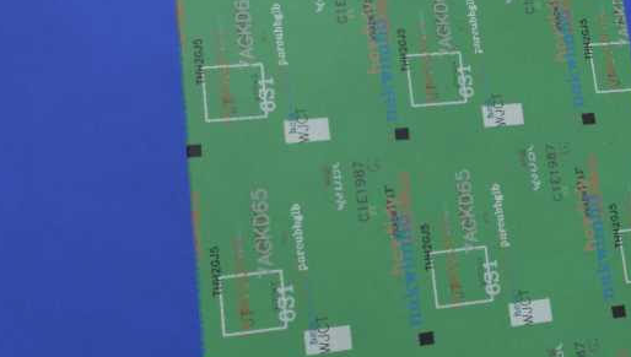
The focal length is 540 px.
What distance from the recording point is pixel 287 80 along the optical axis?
15.4cm

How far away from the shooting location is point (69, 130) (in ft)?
0.72

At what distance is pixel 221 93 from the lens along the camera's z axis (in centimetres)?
15.3

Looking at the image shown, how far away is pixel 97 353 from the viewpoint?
20.8 centimetres

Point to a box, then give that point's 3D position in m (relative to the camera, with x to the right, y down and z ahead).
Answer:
(429, 220), at (0.032, 0.012, 0.150)

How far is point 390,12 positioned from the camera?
0.519ft

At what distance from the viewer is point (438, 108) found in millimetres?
154

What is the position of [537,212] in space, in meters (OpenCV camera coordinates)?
(0.065, 0.010, 0.151)

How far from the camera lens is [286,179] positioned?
0.493 ft

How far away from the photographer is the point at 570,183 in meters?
0.15
